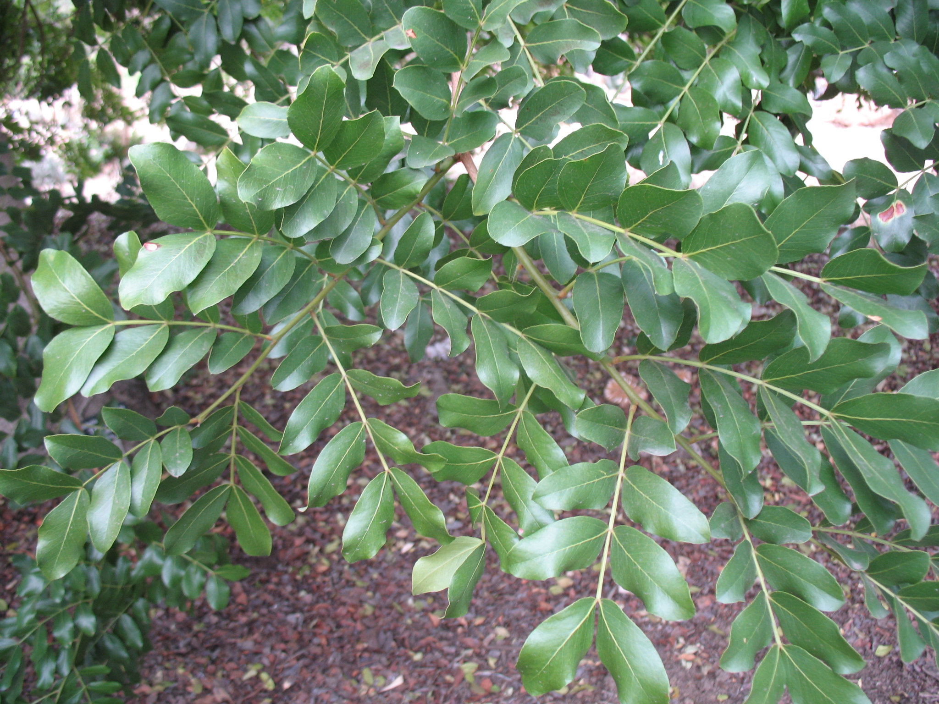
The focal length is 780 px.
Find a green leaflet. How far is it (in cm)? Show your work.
Position in the image: (826, 365)
Edges: (763, 377), (888, 354)
Apparent size = √((888 - 763)² + (377 - 354)²) = 127 px
True size ≈ 6.0 cm
Depth = focal length · true size / apparent size = 780 · 6.0 / 127 = 36.9 cm
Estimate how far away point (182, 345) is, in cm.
40.9
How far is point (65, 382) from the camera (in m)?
0.375
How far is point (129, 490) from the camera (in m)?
0.402
